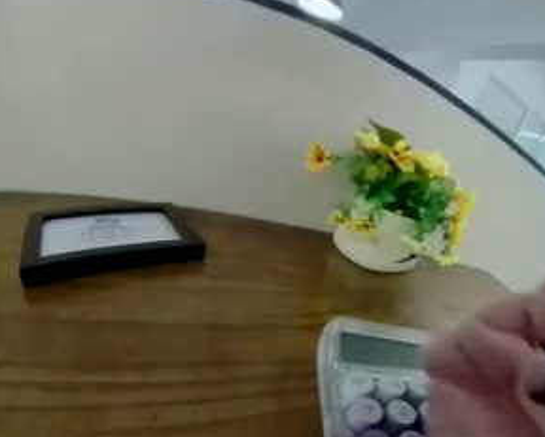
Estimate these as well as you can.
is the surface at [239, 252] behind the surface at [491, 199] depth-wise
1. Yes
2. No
2. No
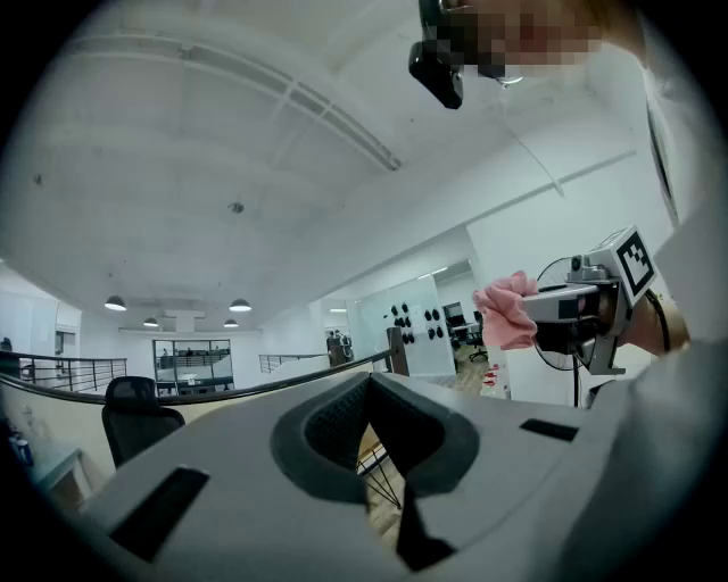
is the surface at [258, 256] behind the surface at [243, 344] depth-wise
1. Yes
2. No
2. No
